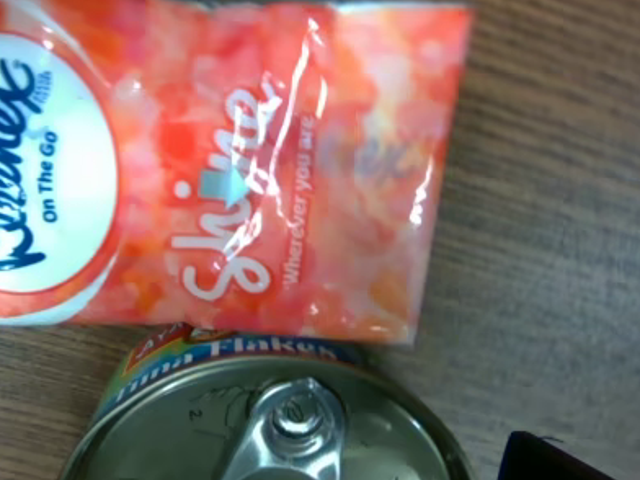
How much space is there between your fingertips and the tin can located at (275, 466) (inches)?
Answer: 0.4 inches.
